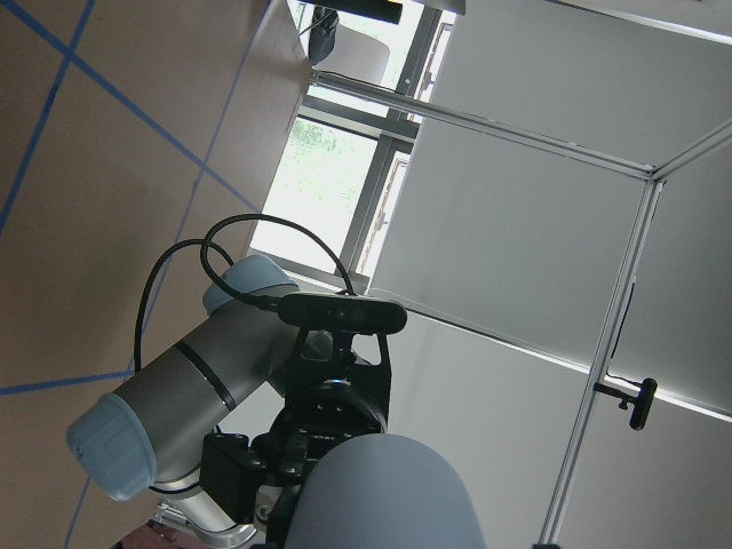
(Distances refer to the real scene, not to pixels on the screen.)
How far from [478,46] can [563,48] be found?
412 mm

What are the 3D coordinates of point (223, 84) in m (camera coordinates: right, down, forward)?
(-0.255, -0.345, 0.951)

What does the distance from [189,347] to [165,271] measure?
1.797 ft

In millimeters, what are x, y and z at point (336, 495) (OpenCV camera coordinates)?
(-11, 80, 193)

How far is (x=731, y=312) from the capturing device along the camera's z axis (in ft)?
7.906

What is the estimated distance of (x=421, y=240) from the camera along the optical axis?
257.5 cm

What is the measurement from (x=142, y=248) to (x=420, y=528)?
0.801m

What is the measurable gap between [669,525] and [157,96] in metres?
2.659

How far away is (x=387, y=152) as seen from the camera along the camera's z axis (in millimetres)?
2828

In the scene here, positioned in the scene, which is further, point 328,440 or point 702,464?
point 702,464

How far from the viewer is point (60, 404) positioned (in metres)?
0.781

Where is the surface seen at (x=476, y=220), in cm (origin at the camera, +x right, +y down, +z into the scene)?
(53.1, -27.3, 255.6)

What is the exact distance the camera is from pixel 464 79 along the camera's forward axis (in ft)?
8.673

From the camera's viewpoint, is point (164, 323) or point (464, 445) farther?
point (464, 445)

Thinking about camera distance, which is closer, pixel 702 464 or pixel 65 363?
pixel 65 363

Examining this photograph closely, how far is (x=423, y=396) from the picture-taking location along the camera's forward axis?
247.0 cm

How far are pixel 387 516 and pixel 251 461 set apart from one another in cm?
10.0

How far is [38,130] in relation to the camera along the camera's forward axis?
0.577 m

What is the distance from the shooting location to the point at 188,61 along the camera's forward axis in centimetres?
81.8

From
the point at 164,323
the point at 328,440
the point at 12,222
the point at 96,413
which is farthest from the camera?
the point at 164,323

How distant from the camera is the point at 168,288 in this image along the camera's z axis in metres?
1.007

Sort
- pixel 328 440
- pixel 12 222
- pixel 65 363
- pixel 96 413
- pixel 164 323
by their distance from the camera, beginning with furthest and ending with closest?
pixel 164 323 → pixel 65 363 → pixel 12 222 → pixel 96 413 → pixel 328 440

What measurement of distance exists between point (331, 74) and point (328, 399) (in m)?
1.204
